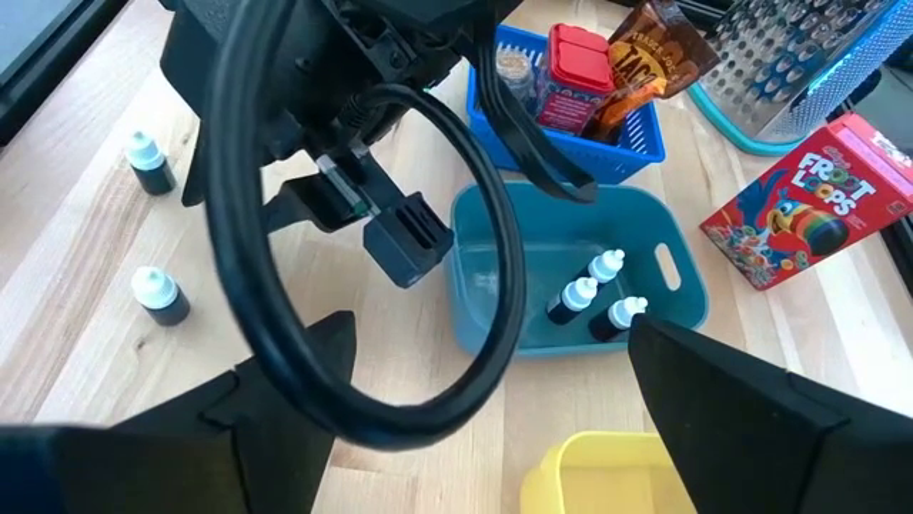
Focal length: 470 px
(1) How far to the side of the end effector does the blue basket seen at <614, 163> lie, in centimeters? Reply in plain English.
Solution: To line the gripper up with the blue basket seen at <614, 163>, it needs to move 10.8 cm to the right.
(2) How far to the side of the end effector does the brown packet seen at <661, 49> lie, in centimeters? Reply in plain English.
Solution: To line the gripper up with the brown packet seen at <661, 49>, it needs to move 14.0 cm to the right.
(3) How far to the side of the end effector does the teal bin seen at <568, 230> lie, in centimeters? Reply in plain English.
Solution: To line the gripper up with the teal bin seen at <568, 230>, it needs to move 7.1 cm to the right.
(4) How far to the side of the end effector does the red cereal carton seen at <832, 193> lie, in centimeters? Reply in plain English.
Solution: To line the gripper up with the red cereal carton seen at <832, 193>, it needs to move 24.2 cm to the right.
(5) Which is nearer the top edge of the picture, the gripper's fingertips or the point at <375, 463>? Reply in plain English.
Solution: The gripper's fingertips are nearer the top of the picture than the point at <375, 463>.
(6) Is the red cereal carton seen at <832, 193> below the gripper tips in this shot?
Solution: No.
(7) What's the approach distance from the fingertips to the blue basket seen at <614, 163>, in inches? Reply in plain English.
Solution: Counting only the direction the gripper points, the blue basket seen at <614, 163> is ahead of the jaw tips by 9.9 in.
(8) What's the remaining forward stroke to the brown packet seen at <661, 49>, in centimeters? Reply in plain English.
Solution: The brown packet seen at <661, 49> lies ahead of the gripper tips, along the gripper axis, by 27.0 cm.
